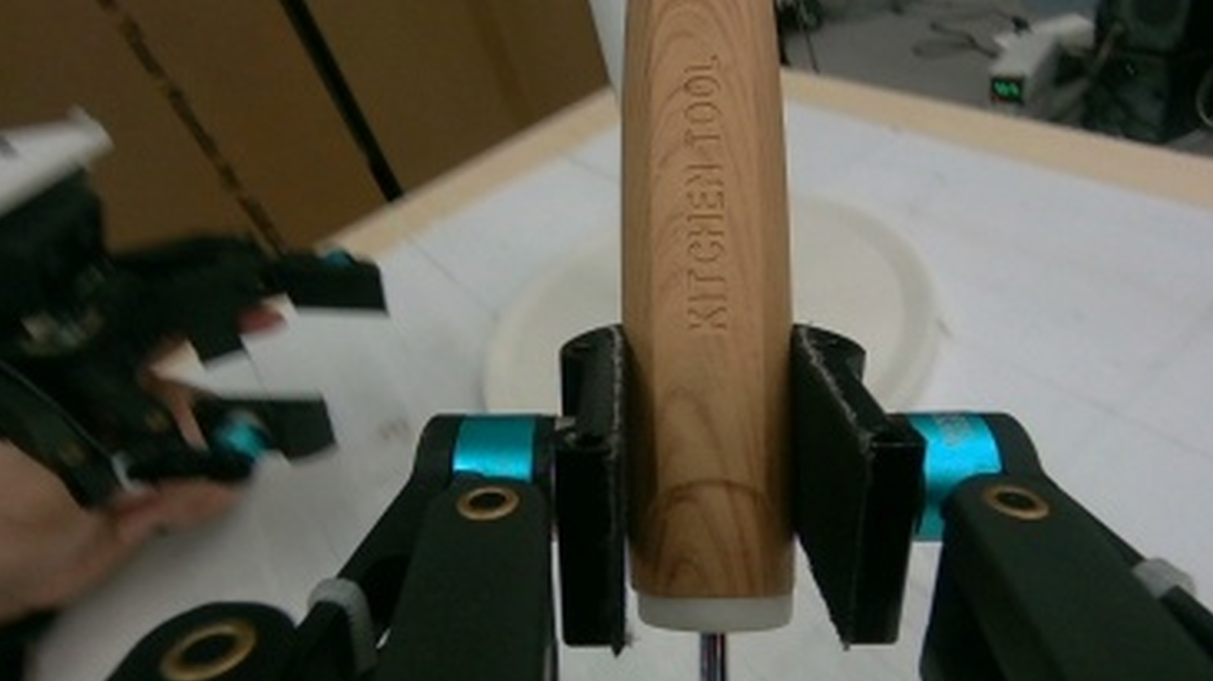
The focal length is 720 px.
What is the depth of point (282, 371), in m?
0.414
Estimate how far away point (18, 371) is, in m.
0.225
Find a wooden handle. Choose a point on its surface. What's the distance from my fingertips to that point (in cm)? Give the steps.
Where the fingertips would meet: pixel (687, 401), depth ~ 11.2 cm
Wooden handle: pixel (705, 285), depth ~ 8.3 cm
Forward = object depth - fingertip depth = 8.3 - 11.2 = -2.9 cm
Right of the fingertips ~ 0.0 cm
Down from the fingertips ~ -1.5 cm
Total distance = sqrt(forward**2 + right**2 + down**2) = sqrt((-2.9)**2 + 0.0**2 + (-1.5)**2) = 3.3 cm
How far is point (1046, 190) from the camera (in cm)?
35.6
